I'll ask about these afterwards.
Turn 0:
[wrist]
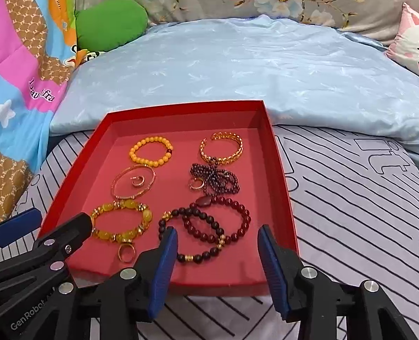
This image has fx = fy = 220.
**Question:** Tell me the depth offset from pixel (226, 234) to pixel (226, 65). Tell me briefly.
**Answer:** Something like 8.9in.

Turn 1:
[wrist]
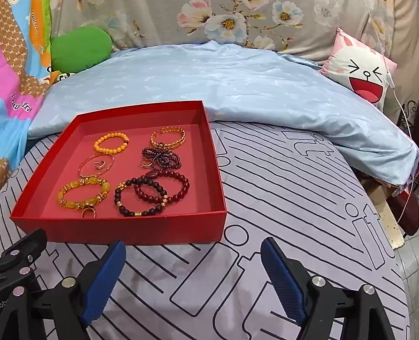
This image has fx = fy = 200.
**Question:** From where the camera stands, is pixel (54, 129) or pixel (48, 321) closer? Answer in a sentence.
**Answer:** That's pixel (48, 321).

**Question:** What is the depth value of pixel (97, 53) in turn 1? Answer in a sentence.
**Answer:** It's roughly 28.9in from the lens.

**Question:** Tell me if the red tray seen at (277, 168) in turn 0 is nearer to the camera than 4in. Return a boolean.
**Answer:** False

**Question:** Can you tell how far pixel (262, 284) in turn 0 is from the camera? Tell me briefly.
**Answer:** Roughly 5.0in from the viewpoint.

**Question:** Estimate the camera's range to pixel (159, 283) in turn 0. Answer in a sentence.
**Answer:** It's roughly 3.0in from the lens.

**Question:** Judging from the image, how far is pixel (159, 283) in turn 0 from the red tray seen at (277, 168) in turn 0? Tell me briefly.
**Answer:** Around 6.4in, point to point.

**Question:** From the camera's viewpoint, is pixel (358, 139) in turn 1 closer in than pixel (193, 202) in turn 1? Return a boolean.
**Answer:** False

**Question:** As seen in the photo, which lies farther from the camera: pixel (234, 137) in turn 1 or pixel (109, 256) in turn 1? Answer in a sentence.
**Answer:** The farther one is pixel (234, 137) in turn 1.

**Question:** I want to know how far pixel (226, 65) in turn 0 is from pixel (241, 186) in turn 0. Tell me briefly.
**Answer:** About 12.1in.

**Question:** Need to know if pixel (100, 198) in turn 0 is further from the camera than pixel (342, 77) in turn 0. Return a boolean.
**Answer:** False

